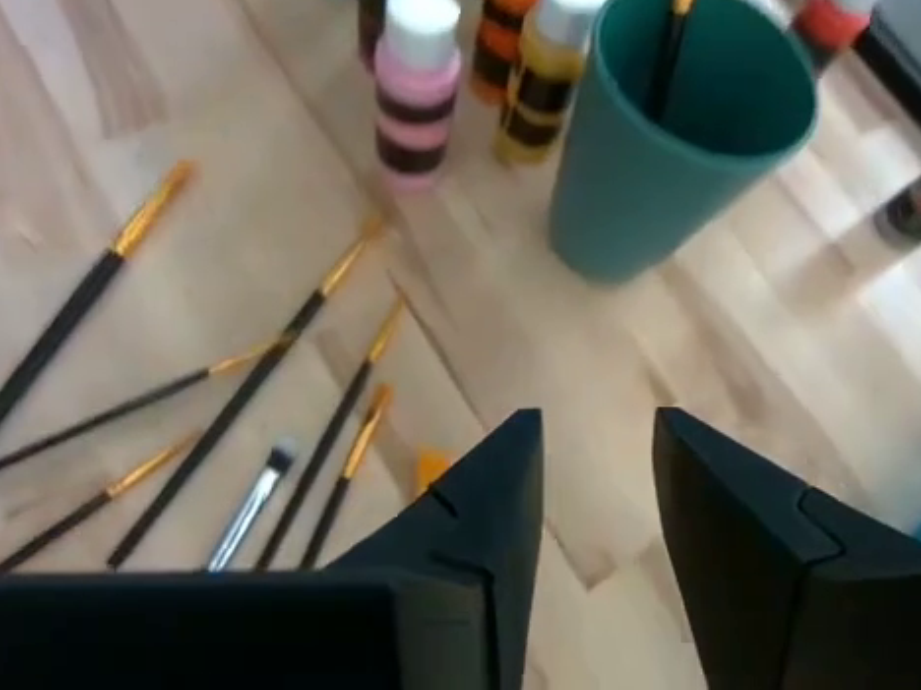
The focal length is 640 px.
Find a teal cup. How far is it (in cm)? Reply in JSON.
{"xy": [648, 179], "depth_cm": 22.2}
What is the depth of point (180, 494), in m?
0.243
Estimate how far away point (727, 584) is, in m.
0.077
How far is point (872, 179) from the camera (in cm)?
39.8
